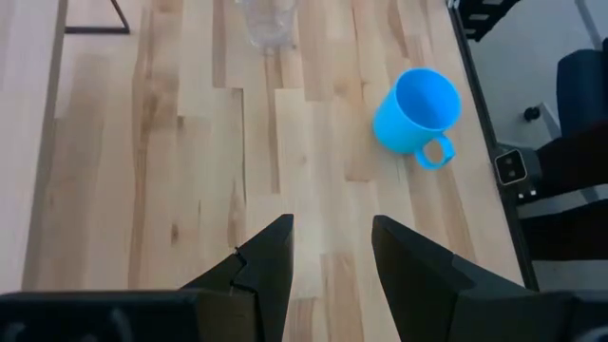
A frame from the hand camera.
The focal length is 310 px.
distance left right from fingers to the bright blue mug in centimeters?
Right by 14.7 centimeters
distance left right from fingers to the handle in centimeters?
Right by 15.1 centimeters
